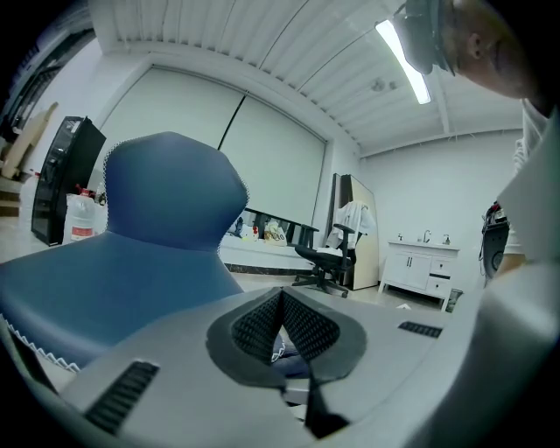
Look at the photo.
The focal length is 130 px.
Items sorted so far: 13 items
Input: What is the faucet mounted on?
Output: The white cabinet
Input: Who's closer to the camera, the spot at [306, 236] or the black office chair seen at [329, 257]?
Output: black office chair seen at [329, 257]
Input: Assess if the spot at [178, 119] is at a larger distance from the camera than the spot at [340, 127]. True or false?
Output: False
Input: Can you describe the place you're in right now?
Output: I'm in a bright room with white walls, a ribbed white ceiling and a large window with its blinds down. Seating and a white cabinet stand around the room, and a person wearing a cap is leaning in at the upper right. My gripper is in the foreground.
Input: Which is further off, the spot at [206, 183] or the spot at [357, 292]?
Output: spot at [357, 292]
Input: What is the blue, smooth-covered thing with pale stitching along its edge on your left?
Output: A blue chair
Input: Along the viewing direction, how far away is the spot at [191, 114]? Measure in metres. Leave out the unit.
Output: 1.28
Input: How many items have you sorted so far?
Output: 13 items
